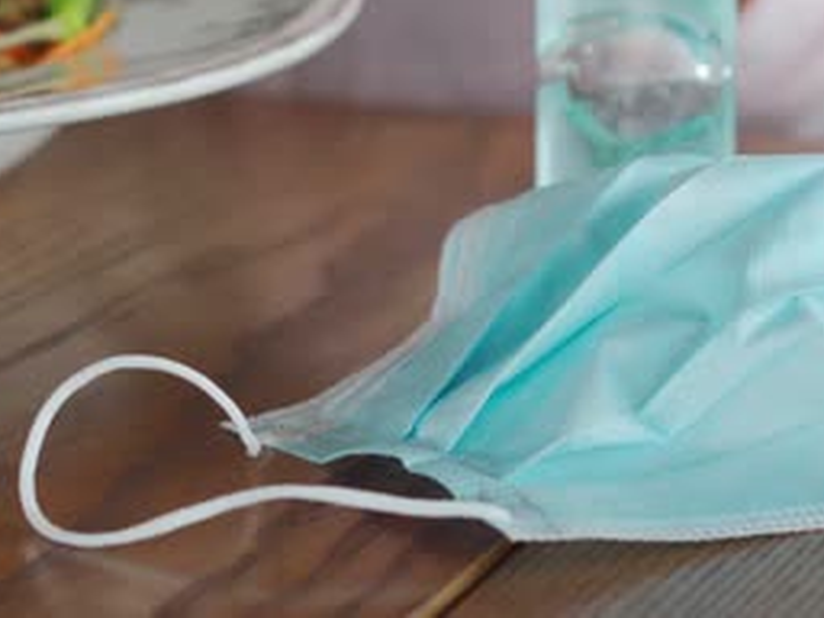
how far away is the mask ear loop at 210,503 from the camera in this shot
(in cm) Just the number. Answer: 58.9
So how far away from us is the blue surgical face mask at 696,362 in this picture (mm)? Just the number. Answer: 602
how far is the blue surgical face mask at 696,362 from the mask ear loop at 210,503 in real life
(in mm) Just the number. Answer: 92
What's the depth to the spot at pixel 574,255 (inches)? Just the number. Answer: 24.6
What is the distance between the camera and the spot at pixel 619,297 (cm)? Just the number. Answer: 61.7
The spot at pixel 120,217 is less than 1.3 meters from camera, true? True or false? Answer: true
